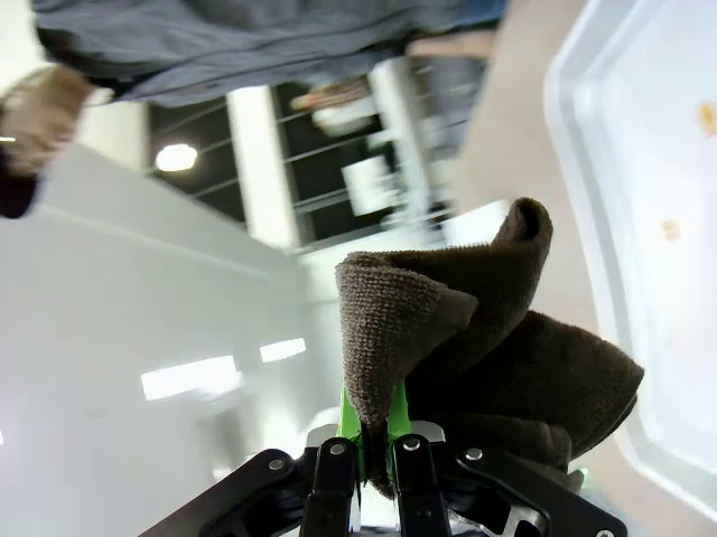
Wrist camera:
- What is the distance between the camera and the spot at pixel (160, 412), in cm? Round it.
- 227 cm.
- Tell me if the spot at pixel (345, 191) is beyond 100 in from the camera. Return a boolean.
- True
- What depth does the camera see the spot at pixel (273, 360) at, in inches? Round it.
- 177 in.
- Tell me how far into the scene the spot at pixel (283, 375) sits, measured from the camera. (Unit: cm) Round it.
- 469 cm.
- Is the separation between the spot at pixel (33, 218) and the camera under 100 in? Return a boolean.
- True
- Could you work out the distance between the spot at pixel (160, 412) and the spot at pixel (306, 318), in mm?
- 4126 mm.
